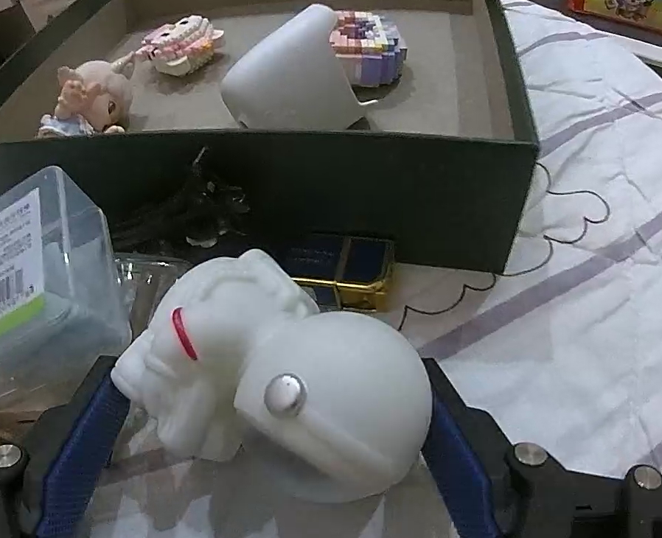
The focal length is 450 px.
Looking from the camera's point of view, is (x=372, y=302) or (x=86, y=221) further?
(x=372, y=302)

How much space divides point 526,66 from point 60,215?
23.3cm

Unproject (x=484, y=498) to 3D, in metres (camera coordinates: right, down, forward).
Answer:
(0.029, 0.041, 0.071)

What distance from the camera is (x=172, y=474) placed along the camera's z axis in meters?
0.12

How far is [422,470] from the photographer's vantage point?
0.12 meters

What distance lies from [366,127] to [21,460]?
18.3 cm

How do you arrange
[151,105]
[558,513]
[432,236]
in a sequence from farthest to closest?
[151,105]
[432,236]
[558,513]

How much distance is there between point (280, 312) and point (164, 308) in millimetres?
27

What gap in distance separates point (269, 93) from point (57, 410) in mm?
131

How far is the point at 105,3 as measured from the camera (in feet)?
0.93

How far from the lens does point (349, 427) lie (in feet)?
0.27

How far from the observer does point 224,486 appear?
0.12 metres

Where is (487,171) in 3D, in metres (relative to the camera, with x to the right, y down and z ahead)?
(0.042, -0.025, 0.115)

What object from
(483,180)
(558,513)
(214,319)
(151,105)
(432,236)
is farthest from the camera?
(151,105)

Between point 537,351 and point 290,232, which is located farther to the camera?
point 290,232

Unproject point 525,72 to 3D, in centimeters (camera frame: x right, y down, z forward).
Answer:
(10.9, -10.3, 21.3)

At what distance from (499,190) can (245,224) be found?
84mm

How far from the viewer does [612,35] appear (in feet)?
0.78

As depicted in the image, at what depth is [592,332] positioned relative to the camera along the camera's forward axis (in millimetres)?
132

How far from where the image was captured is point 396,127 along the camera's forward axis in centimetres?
19.9

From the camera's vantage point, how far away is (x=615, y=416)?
4.52 inches

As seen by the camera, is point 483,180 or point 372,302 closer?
point 483,180

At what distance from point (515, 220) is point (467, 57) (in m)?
0.14
